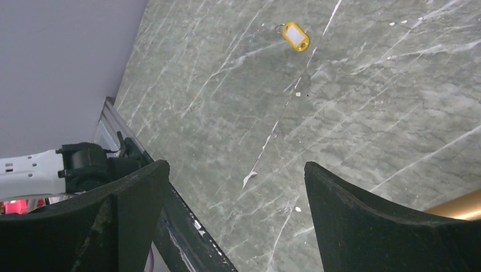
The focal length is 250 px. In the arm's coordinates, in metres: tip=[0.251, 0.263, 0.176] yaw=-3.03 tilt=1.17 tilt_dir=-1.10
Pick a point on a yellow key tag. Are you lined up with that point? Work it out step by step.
Yellow key tag: at (294, 35)
Going straight down, the gripper lands at: (337, 170)
Offset right in the picture: about -0.041 m
Offset up in the picture: about 0.176 m
Picture right, in the arm's axes = (cos(yaw), sin(yaw)) = (cos(-3.03), sin(-3.03)) = (-0.994, -0.111)
Picture up, in the arm's axes = (-sin(yaw), cos(yaw)) = (0.111, -0.994)
Move = offset right * picture right + offset up * picture up = -0.041 * (-0.994, -0.111) + 0.176 * (0.111, -0.994) = (0.060, -0.170) m
Target = tip + move = (0.251, 0.263) + (0.060, -0.170) = (0.311, 0.093) m
Length of the move = sqrt(0.060^2 + (-0.170)^2) = 0.180 m
Lined up (within 0.02 m)? 0.180 >= 0.02, so no
